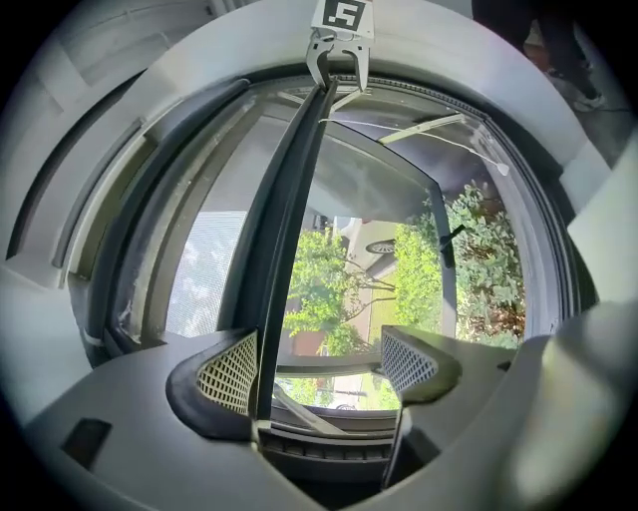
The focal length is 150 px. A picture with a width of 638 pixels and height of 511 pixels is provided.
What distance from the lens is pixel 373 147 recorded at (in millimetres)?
442

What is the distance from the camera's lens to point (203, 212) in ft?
0.837

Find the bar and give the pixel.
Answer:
(284, 230)

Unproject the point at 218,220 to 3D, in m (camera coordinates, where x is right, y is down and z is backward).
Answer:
(-0.201, -0.070, -0.264)

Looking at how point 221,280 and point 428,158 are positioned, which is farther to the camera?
point 428,158

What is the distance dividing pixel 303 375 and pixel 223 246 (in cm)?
27.0

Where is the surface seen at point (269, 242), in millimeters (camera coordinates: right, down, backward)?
(-41, -11, -119)

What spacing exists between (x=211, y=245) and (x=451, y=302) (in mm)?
677

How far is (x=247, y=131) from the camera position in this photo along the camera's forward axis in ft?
1.083

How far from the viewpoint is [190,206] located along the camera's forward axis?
233mm

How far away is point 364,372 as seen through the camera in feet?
0.799

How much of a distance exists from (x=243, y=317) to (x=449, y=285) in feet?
1.929

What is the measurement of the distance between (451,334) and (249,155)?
782 millimetres

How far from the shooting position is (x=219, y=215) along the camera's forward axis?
10.48 inches

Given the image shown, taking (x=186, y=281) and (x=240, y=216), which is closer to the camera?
(x=186, y=281)

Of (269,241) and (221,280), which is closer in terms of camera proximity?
(269,241)

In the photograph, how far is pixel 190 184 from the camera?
0.226 m

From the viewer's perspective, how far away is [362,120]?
38.6 centimetres
